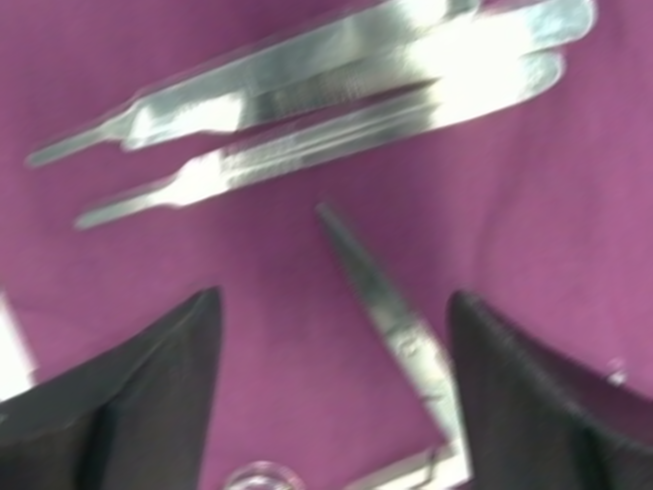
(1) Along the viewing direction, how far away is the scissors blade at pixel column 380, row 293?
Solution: ~0.180 metres.
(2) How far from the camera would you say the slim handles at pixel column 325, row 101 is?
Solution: ~0.160 metres.
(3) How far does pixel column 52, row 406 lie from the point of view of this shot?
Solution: ~0.072 metres.
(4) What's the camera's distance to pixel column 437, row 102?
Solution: ~0.159 metres.
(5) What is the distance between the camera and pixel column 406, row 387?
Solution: ~0.192 metres.
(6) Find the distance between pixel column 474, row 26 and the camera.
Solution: ~0.152 metres.
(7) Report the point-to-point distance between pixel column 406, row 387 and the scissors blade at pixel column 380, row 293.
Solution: ~0.032 metres.
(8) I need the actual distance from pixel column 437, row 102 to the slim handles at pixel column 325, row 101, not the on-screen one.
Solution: ~0.028 metres.
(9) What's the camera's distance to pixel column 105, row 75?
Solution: ~0.160 metres.
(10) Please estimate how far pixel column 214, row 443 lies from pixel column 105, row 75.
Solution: ~0.116 metres.
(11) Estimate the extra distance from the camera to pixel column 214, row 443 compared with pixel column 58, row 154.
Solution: ~0.035 metres.
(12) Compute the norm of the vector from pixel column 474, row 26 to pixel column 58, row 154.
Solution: ~0.112 metres.
